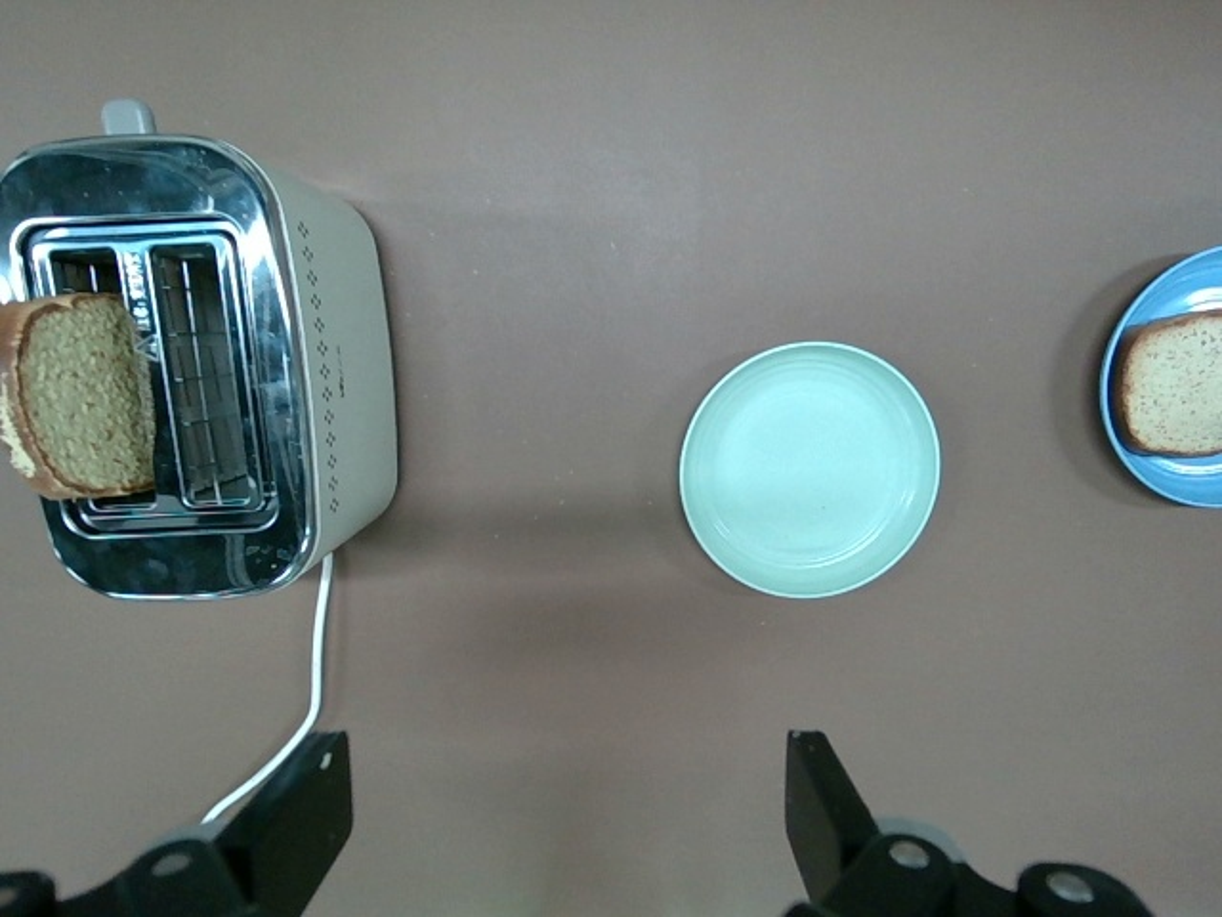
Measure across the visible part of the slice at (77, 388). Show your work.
Physical size ≈ 10.4 cm
Edges: (77, 295), (77, 497)
Size in the image = 497 - 295 = 202 px
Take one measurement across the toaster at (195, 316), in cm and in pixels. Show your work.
Physical size ≈ 24.3 cm
Edges: (163, 135), (244, 592)
Size in the image = √((244 - 163)² + (592 - 135)²) = 464 px
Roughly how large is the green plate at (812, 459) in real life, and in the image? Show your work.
Physical size ≈ 19.8 cm
Edges: (680, 469), (938, 469)
Size in the image = 938 - 680 = 258 px
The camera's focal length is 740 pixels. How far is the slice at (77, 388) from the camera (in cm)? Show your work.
Depth = focal length · physical size / size in the image = 740 · 10.4 / 202 = 38.1 cm
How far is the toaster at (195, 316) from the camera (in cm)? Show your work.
Depth = focal length · physical size / size in the image = 740 · 24.3 / 464 = 38.8 cm
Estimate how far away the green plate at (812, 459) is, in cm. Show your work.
Depth = focal length · physical size / size in the image = 740 · 19.8 / 258 = 56.8 cm
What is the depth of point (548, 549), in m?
0.60
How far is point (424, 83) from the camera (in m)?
0.54
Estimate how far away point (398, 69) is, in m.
0.54
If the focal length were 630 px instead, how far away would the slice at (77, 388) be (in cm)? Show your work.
Depth = focal length · physical size / size in the image = 630 · 10.4 / 202 = 32.4 cm
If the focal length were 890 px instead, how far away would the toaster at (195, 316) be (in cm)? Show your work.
Depth = focal length · physical size / size in the image = 890 · 24.3 / 464 = 46.6 cm
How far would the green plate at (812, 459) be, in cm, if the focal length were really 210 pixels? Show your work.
Depth = focal length · physical size / size in the image = 210 · 19.8 / 258 = 16.1 cm
